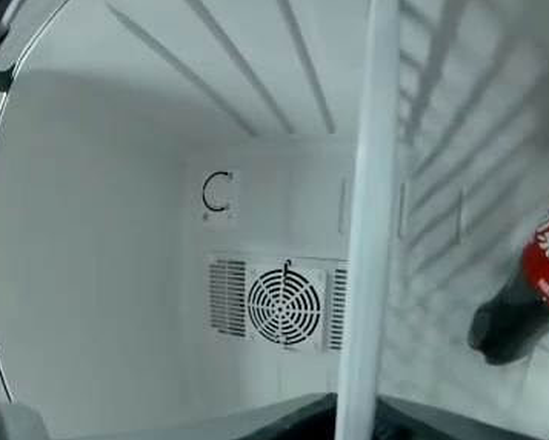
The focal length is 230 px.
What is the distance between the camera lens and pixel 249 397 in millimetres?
242

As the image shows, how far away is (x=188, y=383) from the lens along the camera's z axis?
26.7 centimetres

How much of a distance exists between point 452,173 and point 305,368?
0.26 meters

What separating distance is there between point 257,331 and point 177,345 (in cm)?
11.3

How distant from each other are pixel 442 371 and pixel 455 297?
0.271 feet

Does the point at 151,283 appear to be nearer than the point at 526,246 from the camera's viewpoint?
No

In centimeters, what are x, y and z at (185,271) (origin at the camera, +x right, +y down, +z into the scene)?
(-11.2, 5.9, 29.0)

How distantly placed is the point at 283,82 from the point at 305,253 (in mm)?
152

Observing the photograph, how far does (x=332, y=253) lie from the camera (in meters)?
0.23

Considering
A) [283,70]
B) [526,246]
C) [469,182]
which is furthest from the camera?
[469,182]

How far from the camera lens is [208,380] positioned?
0.873ft

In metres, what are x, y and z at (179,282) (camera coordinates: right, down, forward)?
(-0.120, 0.071, 0.287)

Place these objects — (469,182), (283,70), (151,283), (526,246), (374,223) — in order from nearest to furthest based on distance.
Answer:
(374,223)
(526,246)
(283,70)
(469,182)
(151,283)

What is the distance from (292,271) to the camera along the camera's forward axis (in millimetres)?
233

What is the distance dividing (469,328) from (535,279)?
0.378ft

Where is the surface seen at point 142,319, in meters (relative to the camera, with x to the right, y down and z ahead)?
(-0.147, 0.096, 0.234)

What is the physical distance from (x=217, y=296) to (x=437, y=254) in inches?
9.79

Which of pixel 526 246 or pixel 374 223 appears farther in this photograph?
pixel 526 246

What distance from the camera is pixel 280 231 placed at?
25.0cm

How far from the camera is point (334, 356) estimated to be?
20.9 cm

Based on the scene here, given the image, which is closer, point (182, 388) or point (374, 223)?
point (374, 223)

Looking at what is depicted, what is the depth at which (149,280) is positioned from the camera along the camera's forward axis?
0.825 ft

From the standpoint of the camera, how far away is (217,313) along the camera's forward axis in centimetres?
27.1
